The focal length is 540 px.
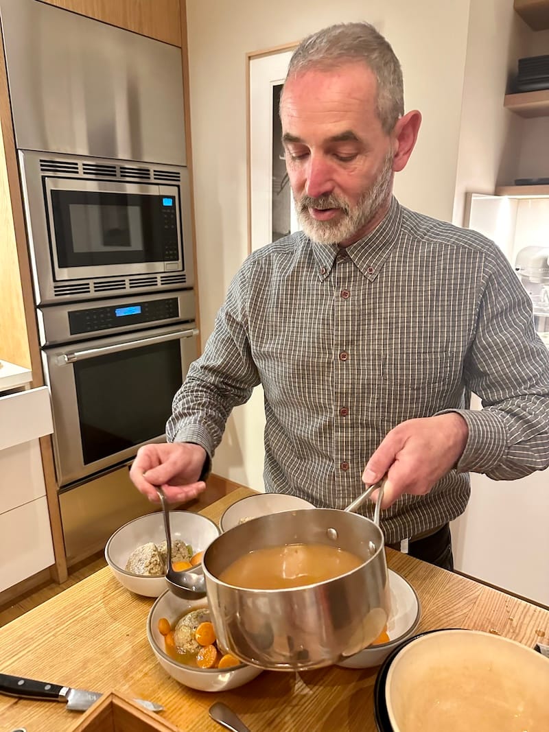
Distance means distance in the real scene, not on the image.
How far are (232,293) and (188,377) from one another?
23 cm

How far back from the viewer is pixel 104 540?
2.43 meters

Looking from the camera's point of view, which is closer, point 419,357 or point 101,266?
point 419,357

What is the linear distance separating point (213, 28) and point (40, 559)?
90.0 inches

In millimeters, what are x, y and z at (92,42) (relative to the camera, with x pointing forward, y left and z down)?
(1987, 672, -1195)

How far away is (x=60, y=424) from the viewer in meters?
2.12

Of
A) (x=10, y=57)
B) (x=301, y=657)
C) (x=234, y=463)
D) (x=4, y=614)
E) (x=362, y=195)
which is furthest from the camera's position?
(x=234, y=463)

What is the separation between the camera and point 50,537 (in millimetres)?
2182

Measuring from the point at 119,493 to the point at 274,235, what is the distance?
4.41ft

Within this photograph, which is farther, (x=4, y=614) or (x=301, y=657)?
(x=4, y=614)

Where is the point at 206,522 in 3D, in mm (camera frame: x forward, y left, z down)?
(1068, 135, 310)

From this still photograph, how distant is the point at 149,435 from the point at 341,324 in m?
1.65

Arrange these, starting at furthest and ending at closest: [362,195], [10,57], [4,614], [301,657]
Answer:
[4,614] > [10,57] > [362,195] > [301,657]

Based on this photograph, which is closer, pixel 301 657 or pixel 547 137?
pixel 301 657

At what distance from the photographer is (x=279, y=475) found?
50.2 inches

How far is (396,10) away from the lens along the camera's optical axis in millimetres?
1738

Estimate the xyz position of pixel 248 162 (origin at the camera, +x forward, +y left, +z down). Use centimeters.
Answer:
(227, 11, -86)

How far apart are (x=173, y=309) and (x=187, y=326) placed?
0.11 m

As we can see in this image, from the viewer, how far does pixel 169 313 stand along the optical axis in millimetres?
2494

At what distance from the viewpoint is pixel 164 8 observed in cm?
222

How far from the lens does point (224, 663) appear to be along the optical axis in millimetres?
713

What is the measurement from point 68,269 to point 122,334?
0.38 metres

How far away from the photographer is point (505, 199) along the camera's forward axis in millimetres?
1988
